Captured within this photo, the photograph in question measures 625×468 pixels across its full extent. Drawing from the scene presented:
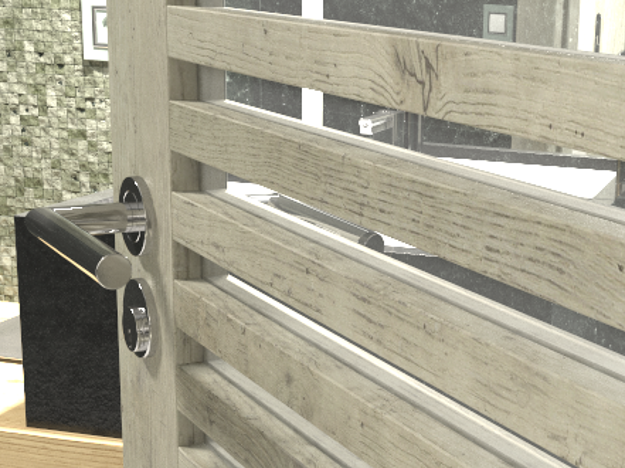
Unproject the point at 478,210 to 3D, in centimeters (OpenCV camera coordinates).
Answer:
(7, -1, 56)

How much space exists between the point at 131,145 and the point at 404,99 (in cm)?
44

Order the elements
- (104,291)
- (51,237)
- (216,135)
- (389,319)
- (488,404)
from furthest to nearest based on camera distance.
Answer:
1. (104,291)
2. (51,237)
3. (216,135)
4. (389,319)
5. (488,404)

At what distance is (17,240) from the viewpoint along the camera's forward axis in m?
1.90

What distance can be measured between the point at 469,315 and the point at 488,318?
0.01 metres

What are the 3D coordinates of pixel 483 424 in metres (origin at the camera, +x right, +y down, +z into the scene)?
(0.08, 0.09, 0.61)

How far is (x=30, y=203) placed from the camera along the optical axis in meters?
2.62

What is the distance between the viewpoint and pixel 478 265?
1.84 ft

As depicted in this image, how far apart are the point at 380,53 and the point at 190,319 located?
351 mm

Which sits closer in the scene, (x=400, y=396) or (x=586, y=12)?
(x=586, y=12)

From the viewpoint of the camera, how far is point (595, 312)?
483 mm

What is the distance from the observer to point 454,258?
1.90 ft

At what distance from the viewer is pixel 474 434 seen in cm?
62

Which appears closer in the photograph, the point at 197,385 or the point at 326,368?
the point at 326,368

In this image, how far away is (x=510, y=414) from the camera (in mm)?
546

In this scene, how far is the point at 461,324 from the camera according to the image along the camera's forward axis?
0.59 metres

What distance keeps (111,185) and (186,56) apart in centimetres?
169

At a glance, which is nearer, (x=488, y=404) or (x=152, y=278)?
(x=488, y=404)

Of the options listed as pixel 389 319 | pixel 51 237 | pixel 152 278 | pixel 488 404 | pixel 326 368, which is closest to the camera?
pixel 488 404

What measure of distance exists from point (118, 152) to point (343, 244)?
361 millimetres

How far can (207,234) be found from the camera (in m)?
0.88

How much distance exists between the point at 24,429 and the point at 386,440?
4.55ft

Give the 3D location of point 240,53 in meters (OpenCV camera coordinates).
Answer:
(-0.04, -0.11, 0.80)
